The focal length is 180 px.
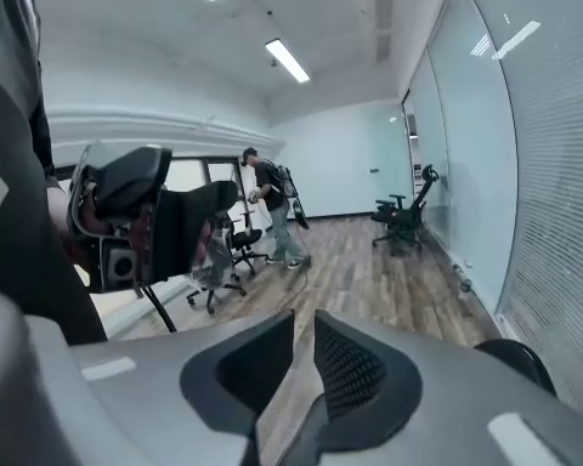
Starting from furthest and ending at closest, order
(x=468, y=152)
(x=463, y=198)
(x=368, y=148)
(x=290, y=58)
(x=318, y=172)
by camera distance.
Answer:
1. (x=318, y=172)
2. (x=368, y=148)
3. (x=290, y=58)
4. (x=463, y=198)
5. (x=468, y=152)

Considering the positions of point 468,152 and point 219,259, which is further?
point 219,259

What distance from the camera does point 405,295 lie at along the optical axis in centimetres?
143.5

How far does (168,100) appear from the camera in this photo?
2.261 metres

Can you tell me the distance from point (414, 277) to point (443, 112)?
1817mm

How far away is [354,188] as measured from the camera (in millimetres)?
4260

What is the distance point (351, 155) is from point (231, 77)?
3.306 m

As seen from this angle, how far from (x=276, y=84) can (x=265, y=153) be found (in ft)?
6.112

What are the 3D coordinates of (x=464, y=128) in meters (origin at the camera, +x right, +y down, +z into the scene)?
(1.476, -0.904, 1.046)

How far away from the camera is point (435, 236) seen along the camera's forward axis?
91.27 inches

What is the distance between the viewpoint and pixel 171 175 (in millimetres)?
3025

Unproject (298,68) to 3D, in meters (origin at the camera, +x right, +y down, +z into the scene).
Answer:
(0.058, -2.978, 2.637)

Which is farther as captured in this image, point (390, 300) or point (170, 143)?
point (170, 143)

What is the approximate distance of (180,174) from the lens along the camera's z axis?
3167 millimetres

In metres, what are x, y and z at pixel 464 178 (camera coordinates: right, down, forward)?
(1.605, -0.495, 1.249)

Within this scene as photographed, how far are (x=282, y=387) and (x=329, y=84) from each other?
5.392m

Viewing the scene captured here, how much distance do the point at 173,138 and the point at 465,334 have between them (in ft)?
13.001

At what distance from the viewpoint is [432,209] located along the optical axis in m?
2.348

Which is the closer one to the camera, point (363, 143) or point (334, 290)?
point (334, 290)

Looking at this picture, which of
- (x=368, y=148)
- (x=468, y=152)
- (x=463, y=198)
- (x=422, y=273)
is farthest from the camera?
(x=368, y=148)

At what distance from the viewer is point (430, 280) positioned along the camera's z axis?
1506 millimetres

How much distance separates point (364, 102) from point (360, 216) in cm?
279.2

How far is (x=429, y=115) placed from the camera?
1763mm
